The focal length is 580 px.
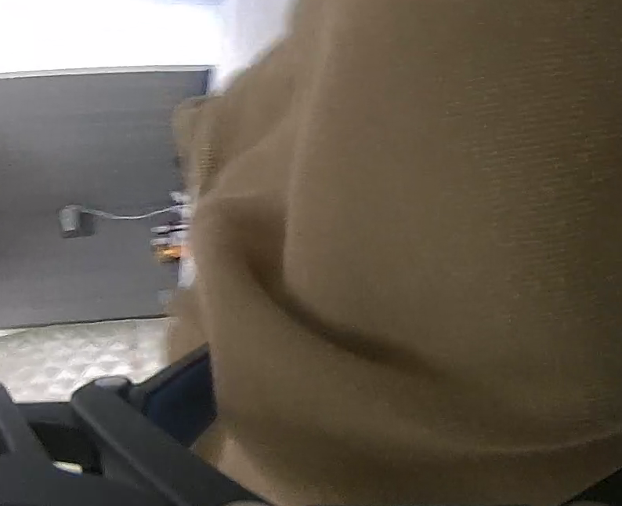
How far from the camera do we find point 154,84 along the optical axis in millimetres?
1363

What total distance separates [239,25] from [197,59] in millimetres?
897

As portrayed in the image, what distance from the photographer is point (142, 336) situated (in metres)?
1.38

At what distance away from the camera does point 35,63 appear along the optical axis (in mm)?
1275

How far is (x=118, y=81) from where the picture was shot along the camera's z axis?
132.8 cm

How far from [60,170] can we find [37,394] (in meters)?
0.60

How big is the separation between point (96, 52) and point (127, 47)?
8.4 cm

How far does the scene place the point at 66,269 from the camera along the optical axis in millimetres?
1525

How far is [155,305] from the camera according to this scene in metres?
1.50

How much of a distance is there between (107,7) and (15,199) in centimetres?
60.3

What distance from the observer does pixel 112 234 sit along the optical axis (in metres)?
1.64

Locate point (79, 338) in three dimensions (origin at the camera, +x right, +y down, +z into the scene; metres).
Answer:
(-0.575, 0.210, 1.352)

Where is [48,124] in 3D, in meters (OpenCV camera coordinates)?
(-0.679, -0.310, 1.357)

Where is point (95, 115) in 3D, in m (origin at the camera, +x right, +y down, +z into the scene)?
(-0.555, -0.333, 1.382)

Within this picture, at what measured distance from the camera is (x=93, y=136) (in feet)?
4.68

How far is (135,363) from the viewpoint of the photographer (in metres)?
1.30
